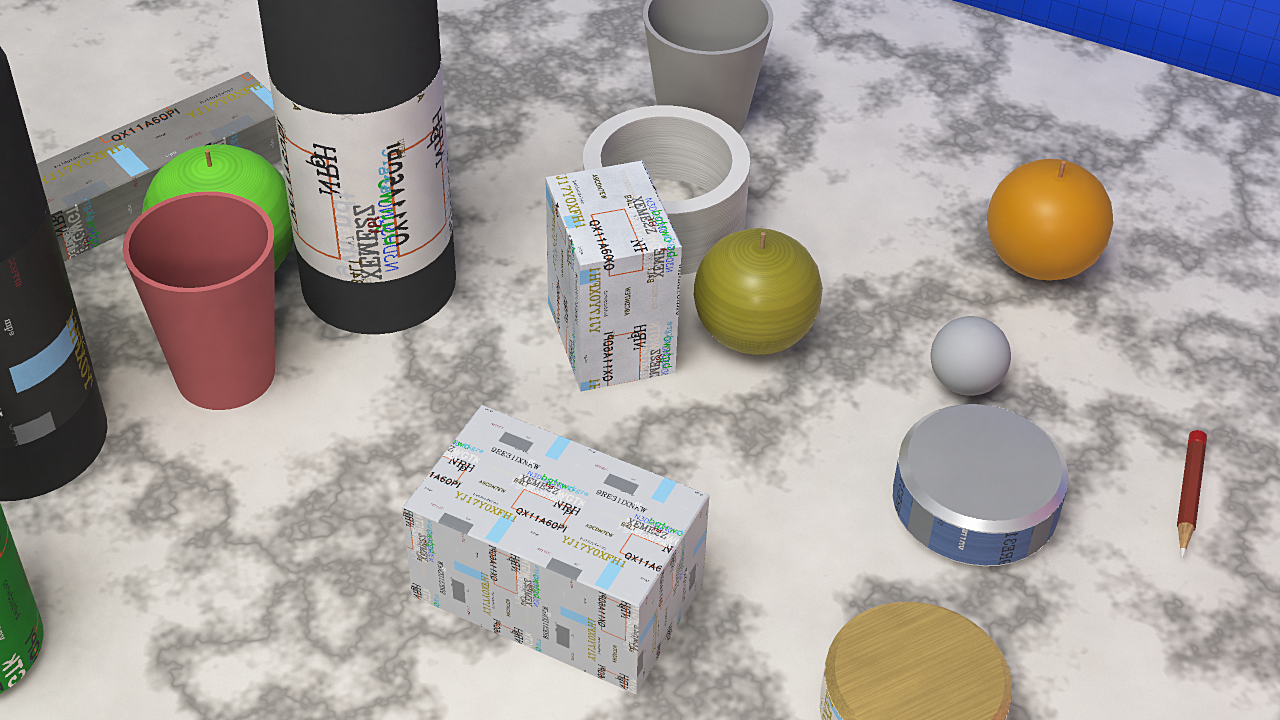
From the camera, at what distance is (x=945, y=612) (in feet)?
2.845

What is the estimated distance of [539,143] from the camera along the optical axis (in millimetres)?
1152

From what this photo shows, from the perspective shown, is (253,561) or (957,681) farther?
(253,561)

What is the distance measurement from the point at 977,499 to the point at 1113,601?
84 millimetres

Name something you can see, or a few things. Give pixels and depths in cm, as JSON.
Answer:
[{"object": "ball", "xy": [970, 355], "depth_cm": 98.2}]

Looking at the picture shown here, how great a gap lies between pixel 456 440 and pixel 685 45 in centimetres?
38.3

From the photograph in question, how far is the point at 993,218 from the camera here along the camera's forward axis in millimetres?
1055

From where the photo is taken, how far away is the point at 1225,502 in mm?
963

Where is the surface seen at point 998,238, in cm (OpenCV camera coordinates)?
(20.3, -6.9, 105.4)

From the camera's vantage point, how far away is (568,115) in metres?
1.172

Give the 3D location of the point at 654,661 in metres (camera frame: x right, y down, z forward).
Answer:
(0.007, 0.143, 0.883)

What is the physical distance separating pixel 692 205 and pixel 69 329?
1.127 feet

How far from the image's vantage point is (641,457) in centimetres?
97.6

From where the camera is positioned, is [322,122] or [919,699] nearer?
[919,699]

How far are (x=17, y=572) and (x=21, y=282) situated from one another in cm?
13.3

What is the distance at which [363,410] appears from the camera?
0.995 m

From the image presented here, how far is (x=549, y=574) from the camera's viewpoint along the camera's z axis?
84.0cm

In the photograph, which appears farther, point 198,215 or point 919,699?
point 198,215
